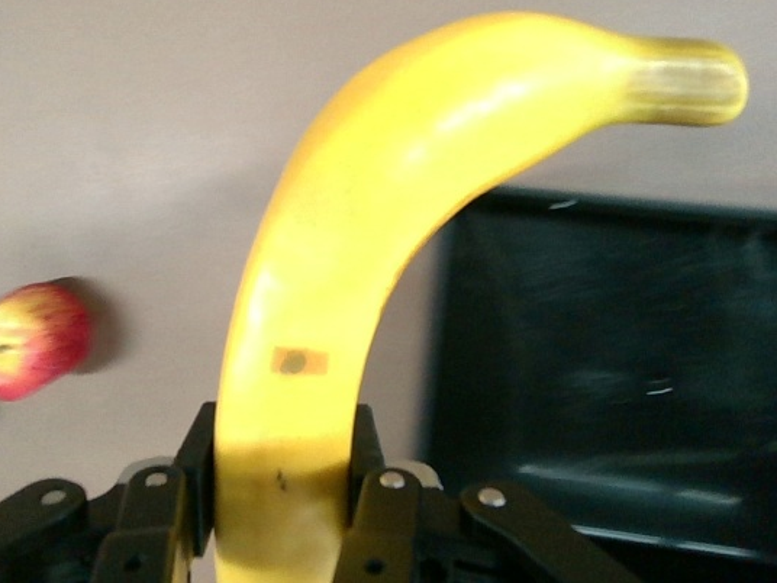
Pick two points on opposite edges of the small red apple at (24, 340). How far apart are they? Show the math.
Actual span ≈ 5.9 cm
Edges: (1, 300), (48, 382)
Span in pixels = sqrt((48 - 1)^2 + (382 - 300)^2) = 95 px
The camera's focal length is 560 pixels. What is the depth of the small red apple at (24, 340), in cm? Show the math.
Distance = focal length * actual span / span in pixels = 560 * 5.9 / 95 = 34.8 cm
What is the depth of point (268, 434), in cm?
12.1
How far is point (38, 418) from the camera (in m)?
0.419
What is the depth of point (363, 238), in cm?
11.4
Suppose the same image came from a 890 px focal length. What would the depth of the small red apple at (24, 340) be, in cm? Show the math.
Distance = focal length * actual span / span in pixels = 890 * 5.9 / 95 = 55.3 cm
